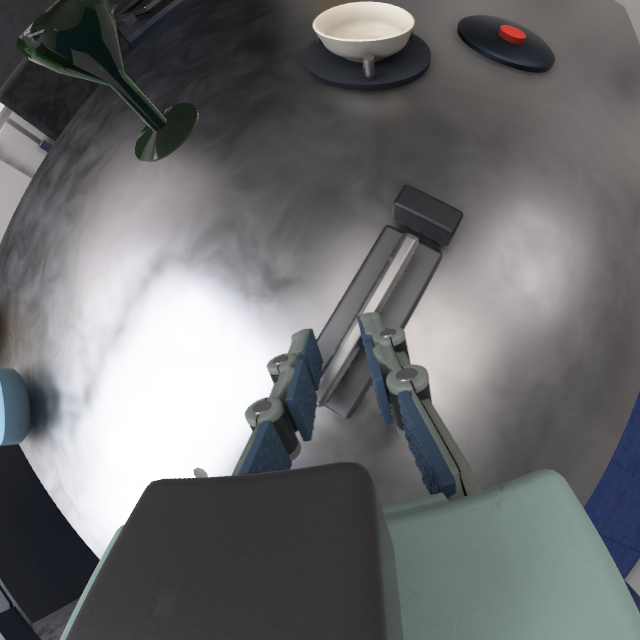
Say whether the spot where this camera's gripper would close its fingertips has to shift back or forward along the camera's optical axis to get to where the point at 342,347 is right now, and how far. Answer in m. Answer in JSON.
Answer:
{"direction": "forward", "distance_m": 0.021}

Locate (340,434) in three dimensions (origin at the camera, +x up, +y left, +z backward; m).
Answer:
(-0.084, -0.015, -0.217)

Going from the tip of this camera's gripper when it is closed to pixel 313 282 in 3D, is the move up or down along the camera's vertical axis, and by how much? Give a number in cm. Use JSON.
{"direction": "up", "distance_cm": 4.8}

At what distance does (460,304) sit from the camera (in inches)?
8.47

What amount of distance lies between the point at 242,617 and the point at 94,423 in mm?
352

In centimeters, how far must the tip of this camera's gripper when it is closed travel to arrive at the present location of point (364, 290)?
6.5

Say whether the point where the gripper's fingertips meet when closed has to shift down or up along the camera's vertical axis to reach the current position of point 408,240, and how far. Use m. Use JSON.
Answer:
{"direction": "up", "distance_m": 0.071}

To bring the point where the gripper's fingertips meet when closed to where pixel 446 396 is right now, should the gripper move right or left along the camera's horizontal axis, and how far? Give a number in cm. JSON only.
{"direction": "right", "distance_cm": 8.0}

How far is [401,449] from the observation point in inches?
8.15

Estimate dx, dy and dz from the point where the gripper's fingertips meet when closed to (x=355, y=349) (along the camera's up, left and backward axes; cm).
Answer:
(0.1, -1.1, -2.0)

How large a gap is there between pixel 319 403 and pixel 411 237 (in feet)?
0.402

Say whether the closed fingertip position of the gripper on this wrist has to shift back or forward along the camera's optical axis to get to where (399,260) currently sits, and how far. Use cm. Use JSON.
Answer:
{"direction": "forward", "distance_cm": 2.3}

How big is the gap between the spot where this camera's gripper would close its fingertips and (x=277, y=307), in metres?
0.088

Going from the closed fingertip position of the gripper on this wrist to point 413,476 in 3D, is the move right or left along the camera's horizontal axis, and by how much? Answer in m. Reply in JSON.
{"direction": "right", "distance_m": 0.057}

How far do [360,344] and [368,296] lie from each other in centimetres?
3.1

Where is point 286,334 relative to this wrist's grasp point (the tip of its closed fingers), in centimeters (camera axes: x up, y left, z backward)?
(0.8, 3.7, -6.5)

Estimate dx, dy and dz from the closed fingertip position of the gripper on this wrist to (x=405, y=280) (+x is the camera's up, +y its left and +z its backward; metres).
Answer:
(0.047, -0.049, -0.043)

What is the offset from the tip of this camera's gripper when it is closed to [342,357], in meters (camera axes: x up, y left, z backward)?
(-0.004, -0.003, -0.020)

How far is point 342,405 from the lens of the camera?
208mm

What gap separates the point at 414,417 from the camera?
0.089 m
